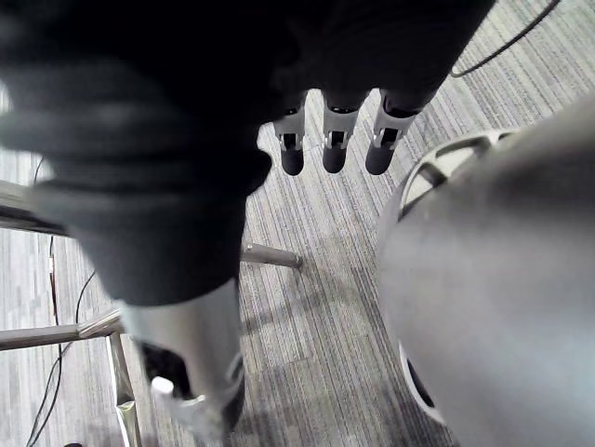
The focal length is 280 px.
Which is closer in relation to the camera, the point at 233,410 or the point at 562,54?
the point at 233,410

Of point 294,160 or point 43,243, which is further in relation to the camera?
point 43,243

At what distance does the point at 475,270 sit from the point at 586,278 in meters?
0.03

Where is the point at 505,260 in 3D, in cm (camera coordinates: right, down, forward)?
(7.0, 0.8, 9.2)

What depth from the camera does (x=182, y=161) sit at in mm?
52

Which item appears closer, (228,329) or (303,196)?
(228,329)

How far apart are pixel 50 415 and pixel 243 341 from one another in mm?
703

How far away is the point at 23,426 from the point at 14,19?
129.2cm

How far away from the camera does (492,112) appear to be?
501mm

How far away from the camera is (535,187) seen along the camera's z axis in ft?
0.30

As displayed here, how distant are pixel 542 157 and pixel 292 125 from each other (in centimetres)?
10.0

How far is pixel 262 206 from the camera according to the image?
2.220ft

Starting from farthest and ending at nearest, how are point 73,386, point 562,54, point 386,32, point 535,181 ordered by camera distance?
point 73,386, point 562,54, point 535,181, point 386,32

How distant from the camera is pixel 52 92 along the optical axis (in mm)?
43

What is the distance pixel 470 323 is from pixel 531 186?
5.0cm

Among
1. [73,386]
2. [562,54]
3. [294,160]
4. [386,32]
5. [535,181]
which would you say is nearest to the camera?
[386,32]

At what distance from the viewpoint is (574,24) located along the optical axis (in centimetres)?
46.2

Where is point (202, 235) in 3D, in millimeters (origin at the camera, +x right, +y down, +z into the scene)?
(-20, 0, 63)

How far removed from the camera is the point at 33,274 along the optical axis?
0.96m

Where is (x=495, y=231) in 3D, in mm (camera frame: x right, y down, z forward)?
(72, -1, 99)

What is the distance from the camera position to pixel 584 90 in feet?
1.52

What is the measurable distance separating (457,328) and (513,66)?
61.3cm

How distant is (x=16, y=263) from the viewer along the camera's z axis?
100.4 cm
